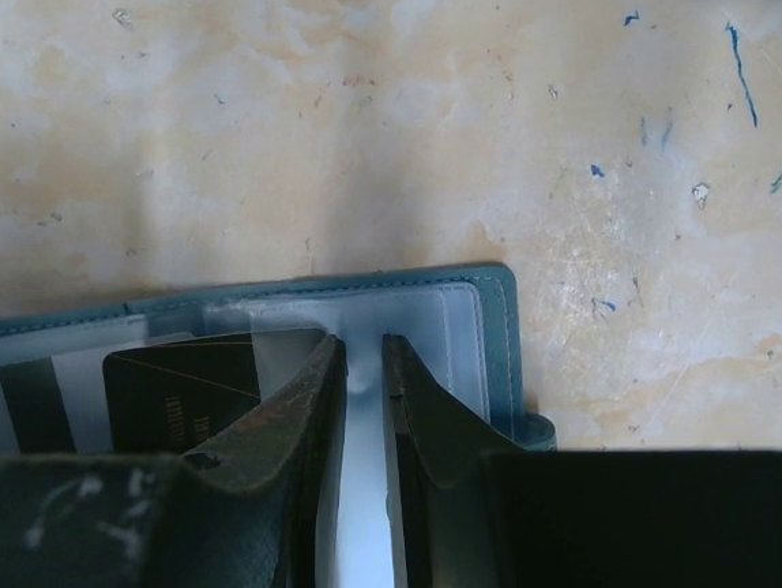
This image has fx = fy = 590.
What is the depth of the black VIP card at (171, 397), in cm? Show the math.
Physical size: about 3.8 cm
Endpoints: (107, 406), (257, 386)
Size in the image = sqrt((257 - 107)^2 + (406 - 386)^2) = 151 px
Distance from the camera = focal length * physical size / size in the image = 590 * 3.8 / 151 = 14.8 cm
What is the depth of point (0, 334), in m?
0.147
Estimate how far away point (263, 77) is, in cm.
14.5
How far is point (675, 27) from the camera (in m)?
0.135
